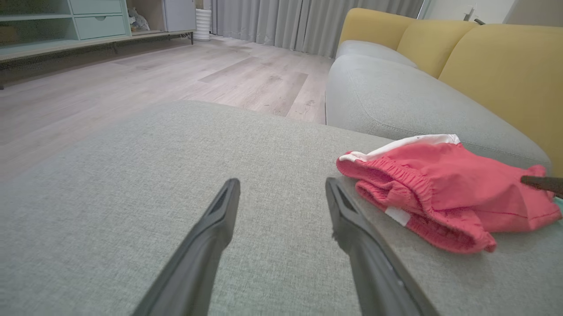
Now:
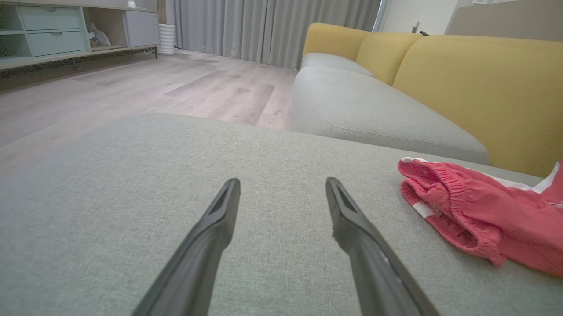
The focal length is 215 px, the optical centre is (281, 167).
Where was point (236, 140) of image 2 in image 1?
[274, 135]
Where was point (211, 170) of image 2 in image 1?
[248, 168]
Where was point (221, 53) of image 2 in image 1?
[254, 40]
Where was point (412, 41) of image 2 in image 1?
[465, 30]
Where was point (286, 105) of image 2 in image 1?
[318, 95]
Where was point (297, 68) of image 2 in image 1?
[332, 57]
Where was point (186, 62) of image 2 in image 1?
[220, 48]
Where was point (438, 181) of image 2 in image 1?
moved
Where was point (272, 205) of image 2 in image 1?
[316, 215]
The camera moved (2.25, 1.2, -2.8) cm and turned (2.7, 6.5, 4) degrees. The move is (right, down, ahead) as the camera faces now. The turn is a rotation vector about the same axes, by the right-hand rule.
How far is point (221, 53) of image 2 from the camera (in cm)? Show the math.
Match in image 1: (254, 40)
Lens distortion: small
Corrected for the turn = (254, 40) rotated by (-2.7, -6.5, -4) degrees = (221, 54)
Disparity in y = 54 − 53 = 1 px, too small to triangulate
Depth ≈ 341.1 cm
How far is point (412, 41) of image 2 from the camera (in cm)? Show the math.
Match in image 1: (465, 30)
Lens distortion: too large to triangulate
Depth ≈ 139.9 cm
